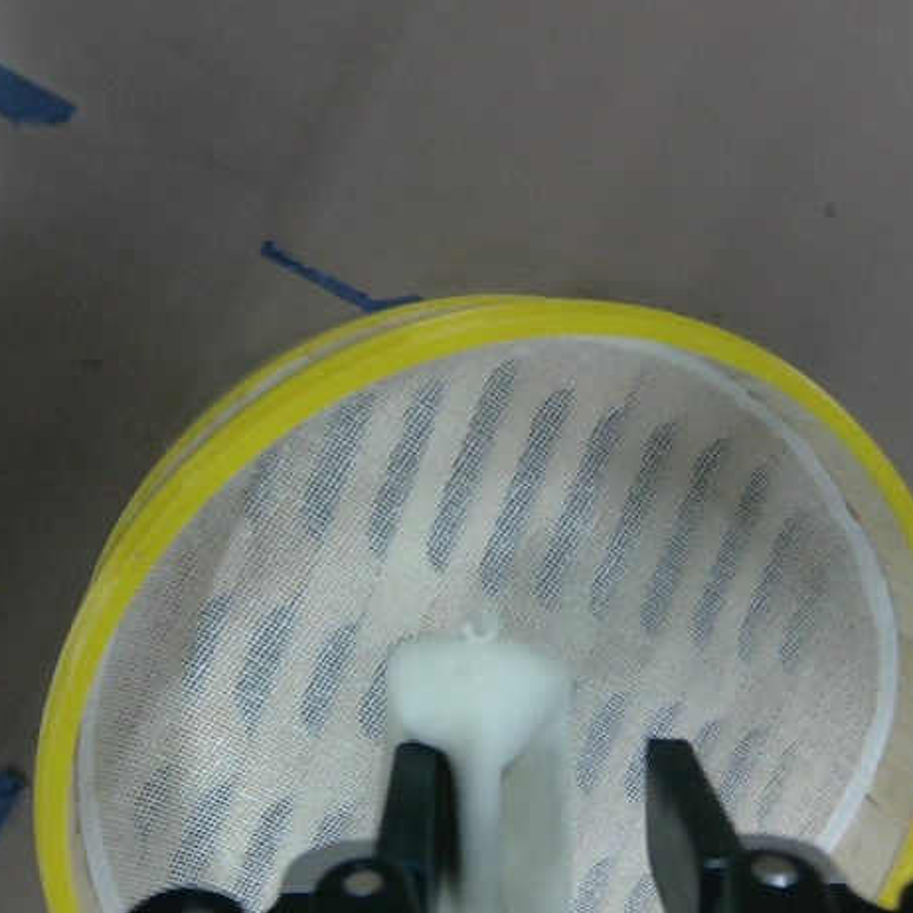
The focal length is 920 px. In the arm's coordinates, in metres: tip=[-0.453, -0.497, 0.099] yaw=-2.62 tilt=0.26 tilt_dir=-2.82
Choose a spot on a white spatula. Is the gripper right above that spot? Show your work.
White spatula: at (477, 710)
Going straight down, the gripper lands at: (538, 795)
Gap right in the picture ≈ -0.011 m
Gap up in the picture ≈ 0.015 m
Picture right, in the arm's axes = (cos(yaw), sin(yaw)) = (cos(-2.62), sin(-2.62)) = (-0.867, -0.498)
Picture up, in the arm's axes = (-sin(yaw), cos(yaw)) = (0.498, -0.867)
Move = gap right × picture right + gap up × picture up = -0.011 × (-0.867, -0.498) + 0.015 × (0.498, -0.867) = (0.017, -0.008) m
Goal = tip + move = (-0.453, -0.497) + (0.017, -0.008) = (-0.436, -0.505) m
Distance to move = √(0.017² + (-0.008)²) = 0.019 m
Lined up (within 0.02 m)? 0.019 < 0.02, so yes
